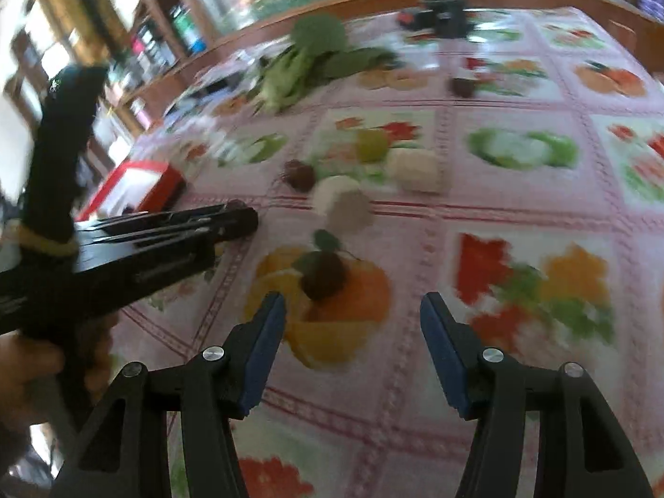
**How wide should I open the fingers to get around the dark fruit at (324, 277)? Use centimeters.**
2.2

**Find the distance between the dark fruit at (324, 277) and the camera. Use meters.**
0.148

